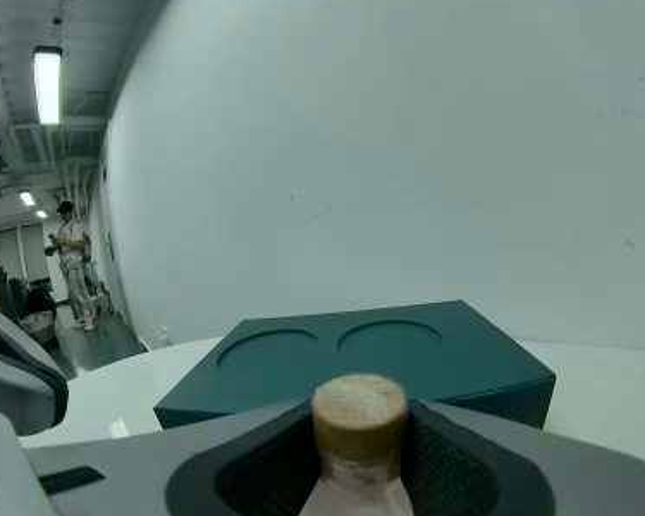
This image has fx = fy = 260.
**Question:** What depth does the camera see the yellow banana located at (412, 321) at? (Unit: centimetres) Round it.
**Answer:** not in this picture

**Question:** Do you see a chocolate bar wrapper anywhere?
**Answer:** no

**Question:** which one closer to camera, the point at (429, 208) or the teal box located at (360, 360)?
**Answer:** the teal box located at (360, 360)

